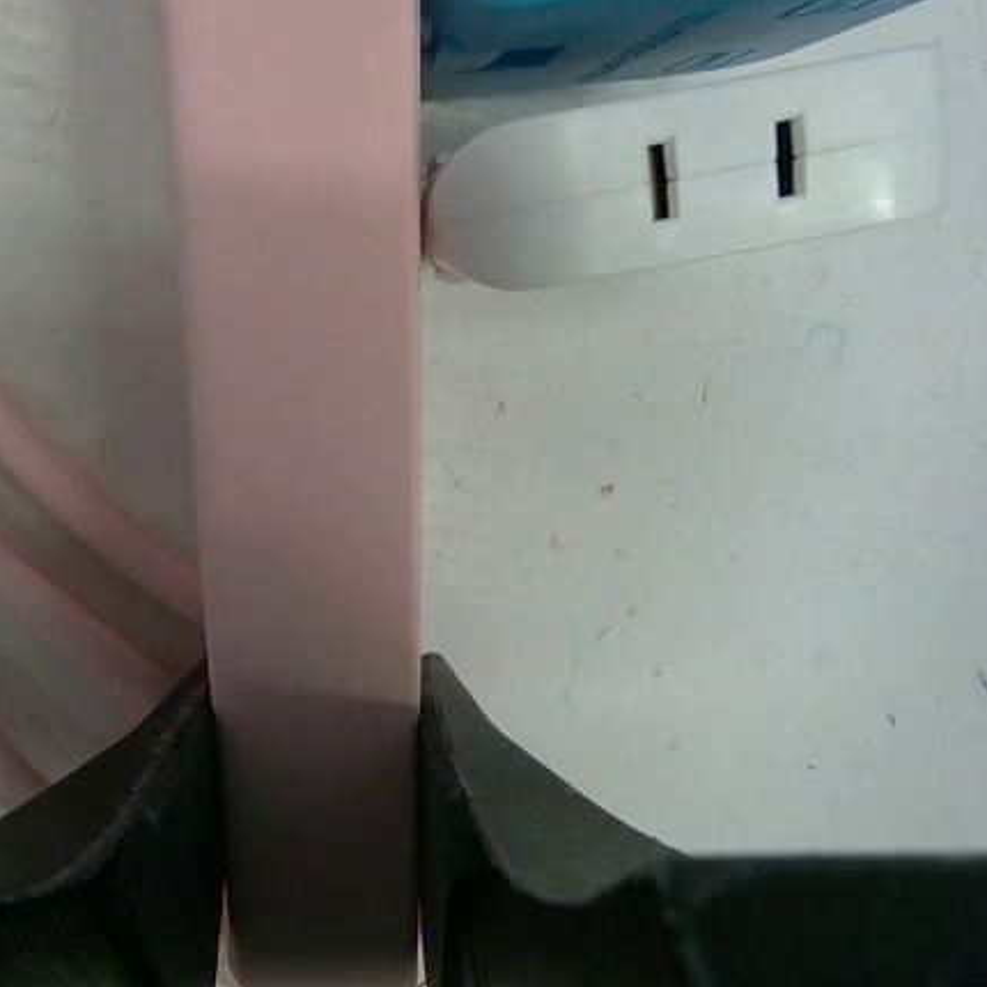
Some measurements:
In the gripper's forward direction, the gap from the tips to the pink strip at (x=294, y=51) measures 12 mm.
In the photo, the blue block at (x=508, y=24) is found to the right of the gripper.
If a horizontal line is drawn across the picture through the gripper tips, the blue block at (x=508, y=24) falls above it.
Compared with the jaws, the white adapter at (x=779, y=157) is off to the right.
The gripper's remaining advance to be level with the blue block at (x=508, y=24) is 15 mm.
